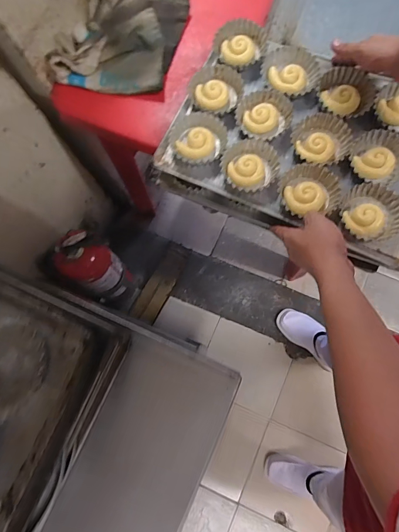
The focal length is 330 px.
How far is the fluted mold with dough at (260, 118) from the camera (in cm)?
58.8
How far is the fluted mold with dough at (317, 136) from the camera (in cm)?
56.9
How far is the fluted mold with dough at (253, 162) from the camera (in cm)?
56.5
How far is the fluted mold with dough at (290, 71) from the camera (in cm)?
60.4
